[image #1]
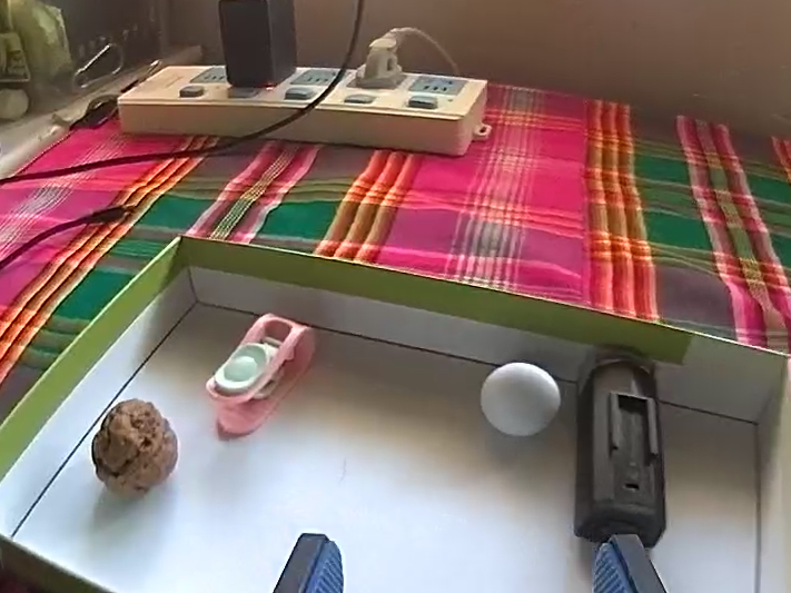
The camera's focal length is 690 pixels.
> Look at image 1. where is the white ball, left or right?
Right
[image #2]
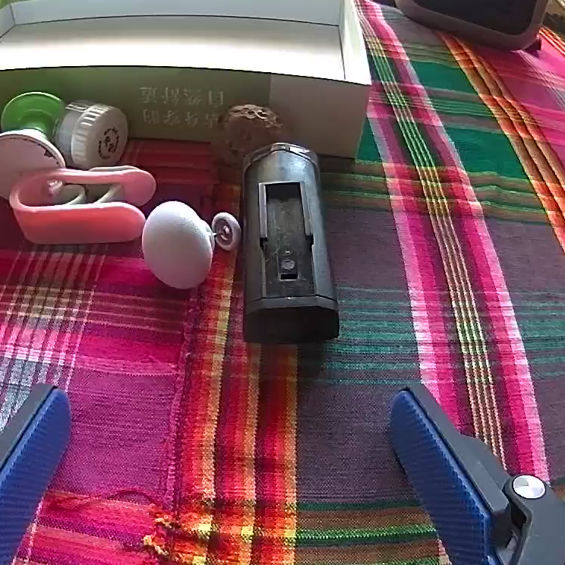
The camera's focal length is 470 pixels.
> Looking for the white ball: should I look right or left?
Left
